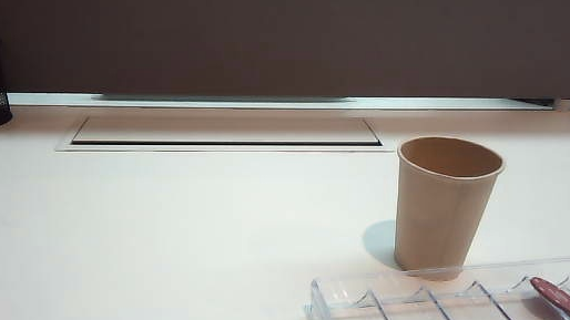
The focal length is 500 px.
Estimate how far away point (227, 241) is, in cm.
41.9
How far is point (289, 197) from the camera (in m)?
0.491
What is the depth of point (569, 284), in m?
0.384
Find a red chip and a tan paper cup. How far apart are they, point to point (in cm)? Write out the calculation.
Red chip: pixel (556, 296), depth ≈ 34.7 cm
Tan paper cup: pixel (447, 202), depth ≈ 34.2 cm
Offset in the image plane ≈ 10.0 cm
Depth offset = 34.7 - 34.2 = 0.5 cm
Straight-line distance = √(offset in the image plane² + depth offset²) = √(10.0² + 0.5²) = 10.0 cm
